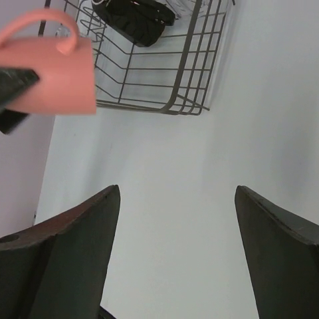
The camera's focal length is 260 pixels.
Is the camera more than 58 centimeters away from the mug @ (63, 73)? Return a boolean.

False

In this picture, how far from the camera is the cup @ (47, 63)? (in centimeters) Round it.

26 centimeters

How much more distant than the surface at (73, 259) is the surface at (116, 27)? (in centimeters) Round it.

36 centimeters

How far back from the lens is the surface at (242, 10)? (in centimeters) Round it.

39 centimeters

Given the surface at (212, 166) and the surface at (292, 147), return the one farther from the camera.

The surface at (212, 166)

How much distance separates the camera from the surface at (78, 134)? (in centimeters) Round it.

64 centimeters

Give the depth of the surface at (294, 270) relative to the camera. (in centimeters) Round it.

7 centimeters

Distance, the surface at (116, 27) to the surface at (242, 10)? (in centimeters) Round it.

21 centimeters

